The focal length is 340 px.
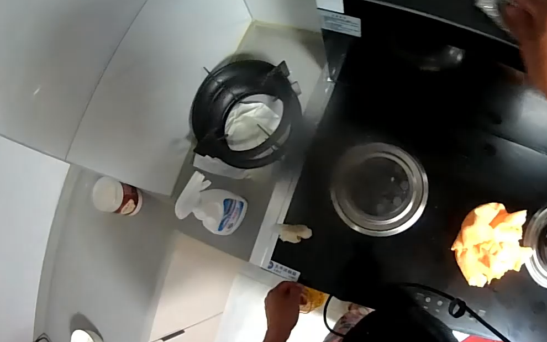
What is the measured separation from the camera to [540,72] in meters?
0.240

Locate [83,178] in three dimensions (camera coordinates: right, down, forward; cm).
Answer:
(-59.1, 2.5, 92.6)

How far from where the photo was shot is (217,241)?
83.1 centimetres

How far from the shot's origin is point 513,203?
0.769 metres

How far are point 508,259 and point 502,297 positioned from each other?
0.323 feet

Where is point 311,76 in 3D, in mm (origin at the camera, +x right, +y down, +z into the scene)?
(93, -246, 852)

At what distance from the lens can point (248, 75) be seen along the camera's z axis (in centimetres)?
79.9

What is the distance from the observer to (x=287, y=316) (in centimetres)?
63.2

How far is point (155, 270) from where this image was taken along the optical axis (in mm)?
863

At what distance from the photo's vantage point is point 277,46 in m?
0.880

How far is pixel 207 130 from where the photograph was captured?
753 millimetres

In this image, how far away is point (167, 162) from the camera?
0.777m

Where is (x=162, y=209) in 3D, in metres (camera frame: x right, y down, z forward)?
(-0.303, 0.104, 0.884)
